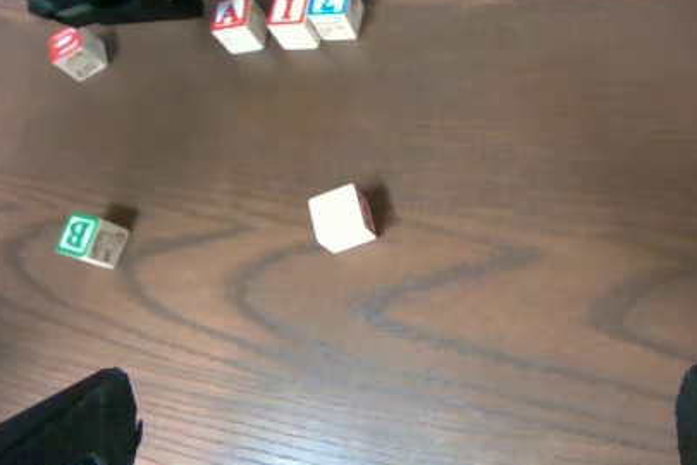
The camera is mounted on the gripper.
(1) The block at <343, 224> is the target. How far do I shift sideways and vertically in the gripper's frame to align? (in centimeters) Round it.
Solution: 3 left; 8 down
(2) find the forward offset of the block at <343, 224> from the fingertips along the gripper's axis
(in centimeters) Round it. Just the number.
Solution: 23
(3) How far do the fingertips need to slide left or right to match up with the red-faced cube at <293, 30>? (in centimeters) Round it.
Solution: 8 left
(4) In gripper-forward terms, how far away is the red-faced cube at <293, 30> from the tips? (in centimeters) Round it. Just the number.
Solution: 35
